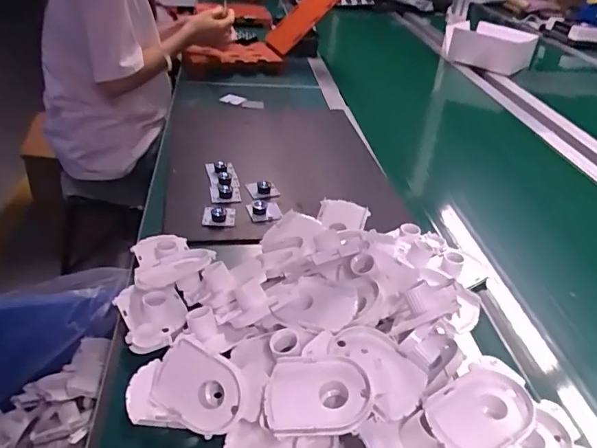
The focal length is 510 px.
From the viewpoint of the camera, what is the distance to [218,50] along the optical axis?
1217 mm

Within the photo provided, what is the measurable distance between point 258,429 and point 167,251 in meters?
0.26

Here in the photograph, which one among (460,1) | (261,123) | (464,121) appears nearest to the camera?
(261,123)

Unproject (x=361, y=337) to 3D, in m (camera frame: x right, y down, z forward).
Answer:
(0.057, 0.102, 0.464)

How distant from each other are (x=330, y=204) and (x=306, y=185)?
19.51 inches

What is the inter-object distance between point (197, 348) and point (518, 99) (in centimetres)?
125.8

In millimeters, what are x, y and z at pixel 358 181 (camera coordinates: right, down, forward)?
(142, -102, 1215)

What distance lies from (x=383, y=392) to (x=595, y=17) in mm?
1629

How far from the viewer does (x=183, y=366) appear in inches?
17.82

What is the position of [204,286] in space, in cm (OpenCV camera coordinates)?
(-10.8, 7.1, 58.5)

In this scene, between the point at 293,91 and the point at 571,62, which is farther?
the point at 571,62

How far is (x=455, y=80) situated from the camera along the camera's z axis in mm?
1478

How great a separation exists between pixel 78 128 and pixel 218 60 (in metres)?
0.37

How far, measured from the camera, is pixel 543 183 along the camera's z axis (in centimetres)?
171.2

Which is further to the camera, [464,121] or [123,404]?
[464,121]

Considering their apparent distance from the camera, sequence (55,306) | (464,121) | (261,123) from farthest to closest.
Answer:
(464,121)
(261,123)
(55,306)

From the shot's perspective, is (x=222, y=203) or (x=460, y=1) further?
(x=460, y=1)

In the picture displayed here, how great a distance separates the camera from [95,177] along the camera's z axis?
1.17 meters

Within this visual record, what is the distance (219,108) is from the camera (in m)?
1.11

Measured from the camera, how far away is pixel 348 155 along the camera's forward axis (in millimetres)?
1179

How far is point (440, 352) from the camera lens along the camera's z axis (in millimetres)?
488

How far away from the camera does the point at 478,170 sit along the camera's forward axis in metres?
1.88

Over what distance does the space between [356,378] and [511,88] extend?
1.18 metres
